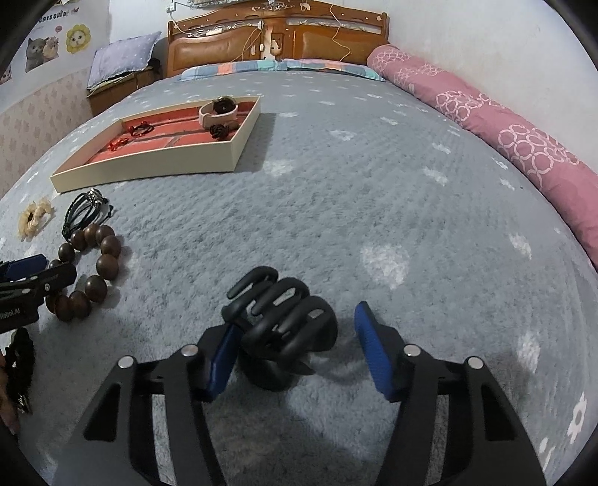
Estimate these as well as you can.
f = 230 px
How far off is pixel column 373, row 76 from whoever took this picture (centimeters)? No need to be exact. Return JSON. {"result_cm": 106}
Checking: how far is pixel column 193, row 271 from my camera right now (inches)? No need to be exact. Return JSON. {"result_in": 6}
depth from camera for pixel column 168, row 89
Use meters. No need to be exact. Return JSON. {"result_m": 0.81}
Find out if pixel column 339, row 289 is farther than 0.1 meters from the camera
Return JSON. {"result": true}
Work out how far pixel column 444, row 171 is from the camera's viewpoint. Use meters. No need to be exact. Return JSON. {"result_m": 0.26}
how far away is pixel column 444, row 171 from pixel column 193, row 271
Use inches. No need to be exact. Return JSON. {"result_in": 12}
